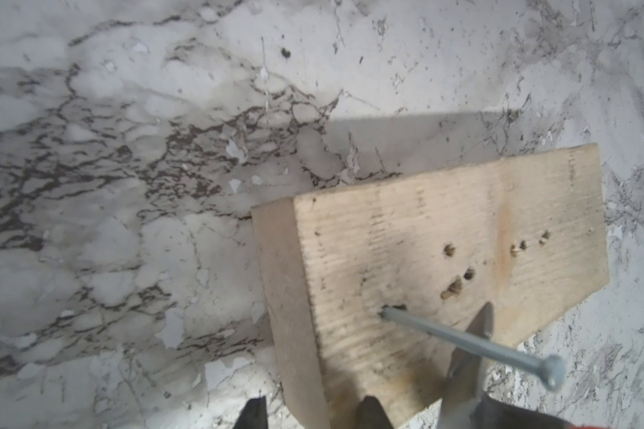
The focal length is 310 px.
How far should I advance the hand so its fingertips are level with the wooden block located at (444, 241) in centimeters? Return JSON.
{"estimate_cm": 3.7}

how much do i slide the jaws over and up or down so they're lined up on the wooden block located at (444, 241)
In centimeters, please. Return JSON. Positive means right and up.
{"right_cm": 5.1, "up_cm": 3.6}

